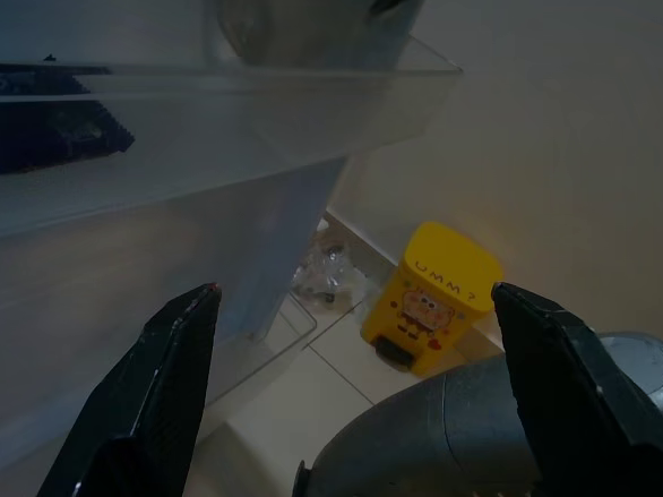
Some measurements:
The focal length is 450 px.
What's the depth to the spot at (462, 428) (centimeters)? The spot at (462, 428) sits about 31.5 centimeters away.
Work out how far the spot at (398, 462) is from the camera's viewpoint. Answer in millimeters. I'd estimate 356 millimeters.
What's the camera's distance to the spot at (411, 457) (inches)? 13.6 inches or so.
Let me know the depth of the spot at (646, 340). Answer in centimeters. Roughly 28.4 centimeters.
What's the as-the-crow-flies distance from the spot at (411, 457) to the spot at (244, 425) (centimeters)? Looks like 58.3 centimeters.
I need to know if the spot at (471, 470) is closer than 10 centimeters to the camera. No.
